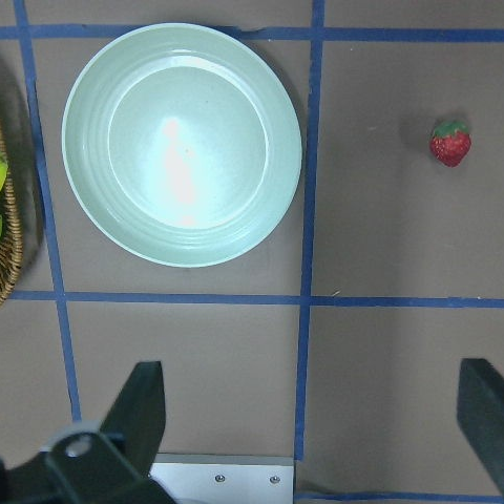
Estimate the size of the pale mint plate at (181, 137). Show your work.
True size ~ 19.7 cm
Opposite edges: (181, 24), (181, 266)
Size in pixels = 266 - 24 = 242 px
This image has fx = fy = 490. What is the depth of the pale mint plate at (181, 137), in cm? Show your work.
Depth = focal length * true size / size in pixels = 490 * 19.7 / 242 = 39.9 cm
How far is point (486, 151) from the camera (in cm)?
42.6
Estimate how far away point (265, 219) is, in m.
0.43
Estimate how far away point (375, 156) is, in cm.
42.9
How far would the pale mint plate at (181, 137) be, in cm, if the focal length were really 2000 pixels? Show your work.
Depth = focal length * true size / size in pixels = 2000 * 19.7 / 242 = 162.8 cm
